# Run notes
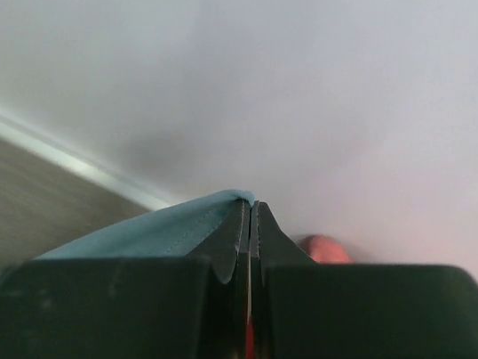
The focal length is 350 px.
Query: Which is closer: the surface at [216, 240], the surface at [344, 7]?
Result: the surface at [216, 240]
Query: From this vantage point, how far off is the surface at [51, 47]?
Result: about 0.202 meters
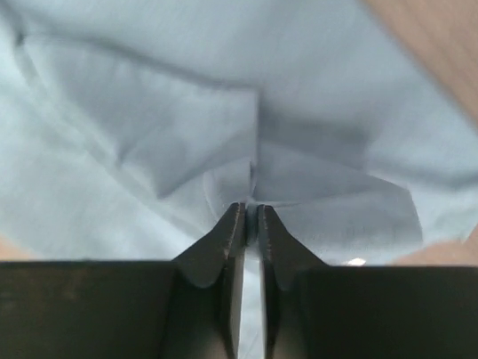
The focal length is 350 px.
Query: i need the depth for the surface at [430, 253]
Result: about 0.263 meters
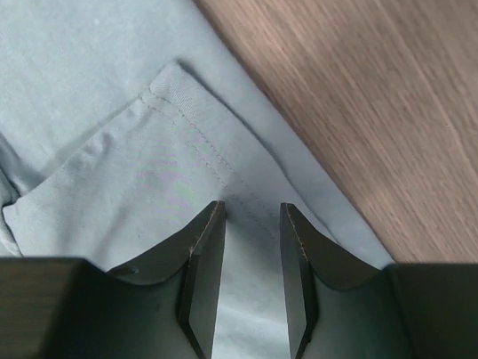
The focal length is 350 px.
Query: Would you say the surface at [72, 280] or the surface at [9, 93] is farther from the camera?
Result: the surface at [9, 93]
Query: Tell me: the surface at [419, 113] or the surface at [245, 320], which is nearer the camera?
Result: the surface at [419, 113]
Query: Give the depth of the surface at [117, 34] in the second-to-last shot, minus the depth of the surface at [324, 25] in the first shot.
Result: 0.048 meters
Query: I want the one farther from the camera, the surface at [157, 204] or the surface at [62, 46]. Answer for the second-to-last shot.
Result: the surface at [157, 204]
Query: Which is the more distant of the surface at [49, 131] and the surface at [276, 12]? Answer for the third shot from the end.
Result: the surface at [49, 131]
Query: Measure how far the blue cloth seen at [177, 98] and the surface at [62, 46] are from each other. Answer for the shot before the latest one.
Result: about 0.065 meters
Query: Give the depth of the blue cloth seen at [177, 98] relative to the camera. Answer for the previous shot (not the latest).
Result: about 0.201 meters
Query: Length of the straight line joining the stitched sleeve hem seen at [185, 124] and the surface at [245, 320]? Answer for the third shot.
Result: about 0.112 meters
